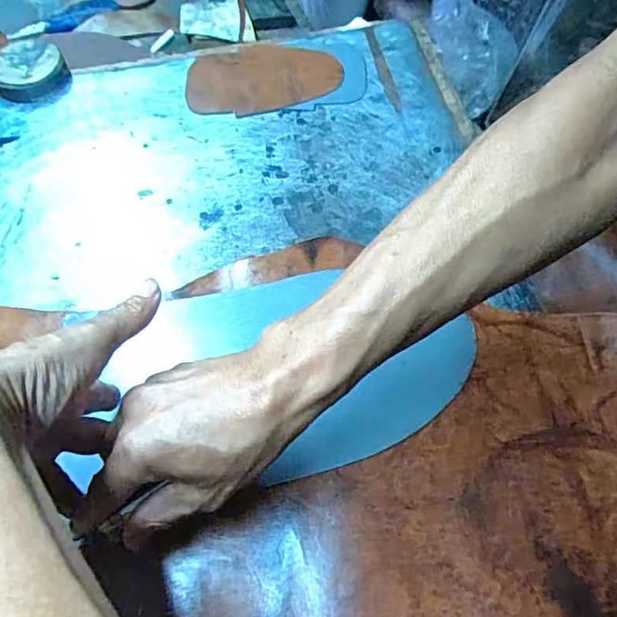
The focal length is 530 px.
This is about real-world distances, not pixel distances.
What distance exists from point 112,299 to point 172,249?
64mm

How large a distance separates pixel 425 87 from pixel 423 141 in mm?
75

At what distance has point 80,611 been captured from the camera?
11.5cm

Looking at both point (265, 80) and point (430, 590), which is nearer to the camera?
point (430, 590)

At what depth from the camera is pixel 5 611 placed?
109mm

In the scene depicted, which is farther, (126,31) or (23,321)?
(126,31)

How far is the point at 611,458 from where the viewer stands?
0.345m

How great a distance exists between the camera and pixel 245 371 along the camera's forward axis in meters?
0.275

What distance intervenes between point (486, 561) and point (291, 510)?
12.0cm

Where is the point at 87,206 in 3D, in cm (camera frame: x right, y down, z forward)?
(-20.0, -9.3, 47.8)

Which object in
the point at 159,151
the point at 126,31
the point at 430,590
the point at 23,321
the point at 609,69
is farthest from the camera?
the point at 126,31

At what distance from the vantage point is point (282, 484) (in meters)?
0.341

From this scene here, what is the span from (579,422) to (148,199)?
39.2 cm

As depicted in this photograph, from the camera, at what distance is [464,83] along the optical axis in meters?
1.653

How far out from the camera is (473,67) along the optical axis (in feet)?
5.367

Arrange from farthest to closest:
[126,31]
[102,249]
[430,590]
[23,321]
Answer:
[126,31]
[102,249]
[23,321]
[430,590]

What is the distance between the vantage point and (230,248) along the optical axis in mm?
450

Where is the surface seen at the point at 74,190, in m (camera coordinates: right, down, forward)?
(-0.218, -0.110, 0.491)

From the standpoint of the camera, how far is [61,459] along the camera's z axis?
29.1 centimetres

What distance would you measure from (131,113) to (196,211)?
0.523 feet

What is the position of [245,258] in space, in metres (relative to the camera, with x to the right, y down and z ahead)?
(-0.052, -0.041, 0.435)

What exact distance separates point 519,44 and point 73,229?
1.640 m

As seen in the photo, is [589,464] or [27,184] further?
[27,184]
